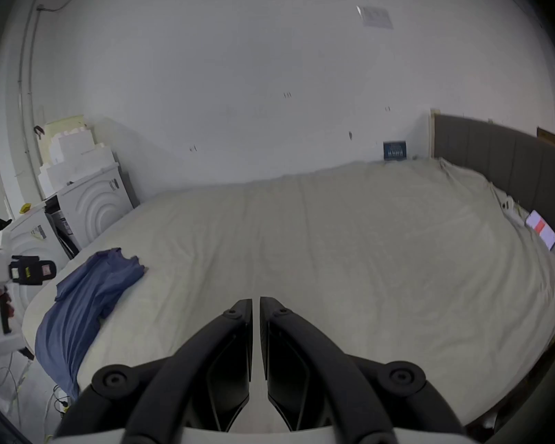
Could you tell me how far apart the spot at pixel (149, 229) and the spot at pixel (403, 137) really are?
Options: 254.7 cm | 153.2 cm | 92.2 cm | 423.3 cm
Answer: 153.2 cm
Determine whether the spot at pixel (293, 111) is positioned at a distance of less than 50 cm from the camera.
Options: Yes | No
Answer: No
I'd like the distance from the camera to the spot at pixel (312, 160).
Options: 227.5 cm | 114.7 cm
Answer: 114.7 cm
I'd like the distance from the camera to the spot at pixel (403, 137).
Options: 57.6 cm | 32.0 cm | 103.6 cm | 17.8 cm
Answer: 103.6 cm
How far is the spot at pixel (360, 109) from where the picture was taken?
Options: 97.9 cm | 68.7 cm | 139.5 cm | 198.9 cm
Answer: 97.9 cm
